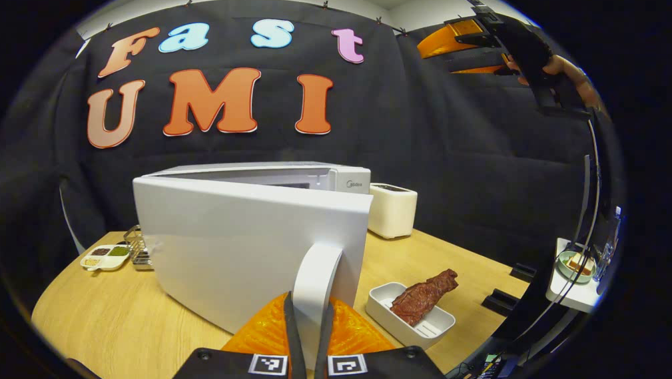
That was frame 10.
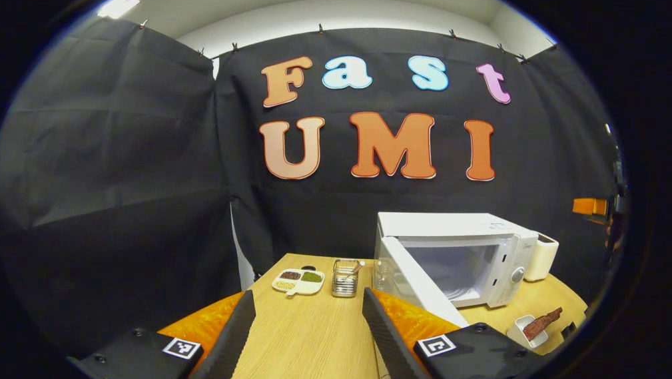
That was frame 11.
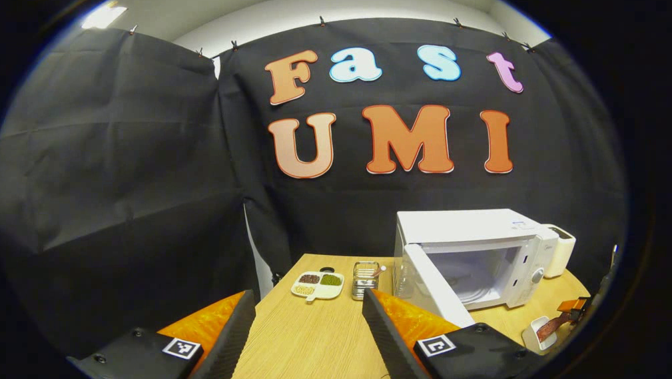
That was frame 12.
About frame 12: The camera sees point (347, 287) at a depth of 63.6 cm.
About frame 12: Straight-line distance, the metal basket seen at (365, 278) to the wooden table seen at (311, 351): 30.7 cm.
